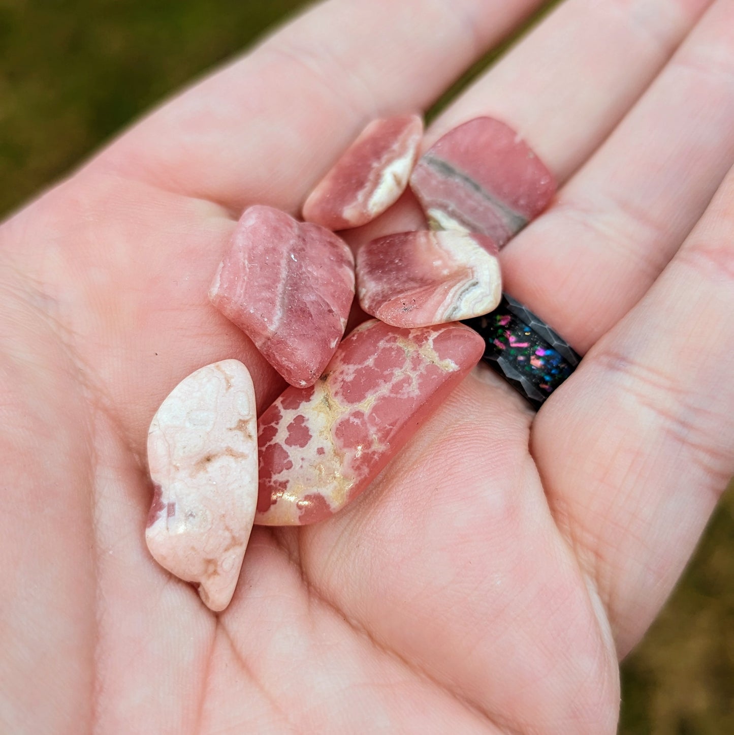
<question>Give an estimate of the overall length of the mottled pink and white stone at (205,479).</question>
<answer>3 centimeters.</answer>
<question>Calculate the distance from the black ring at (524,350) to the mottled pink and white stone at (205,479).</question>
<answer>4 centimeters.</answer>
